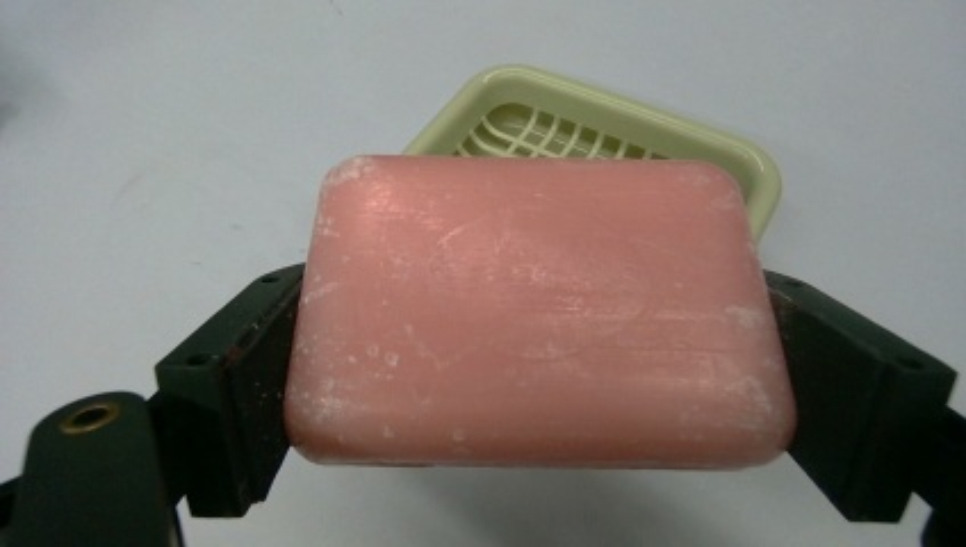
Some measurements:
[request] How much jaw opening does the pink soap bar @ (534,329) require? (Unit: inches)
[reply] 1.9
[request] How long would the pink soap bar @ (534,329) be if I held it up to a ruler? (Unit: inches)
[reply] 2.8
[request] i need the depth for the soap dish @ (525,112)
(Unit: inches)
[reply] 8.2
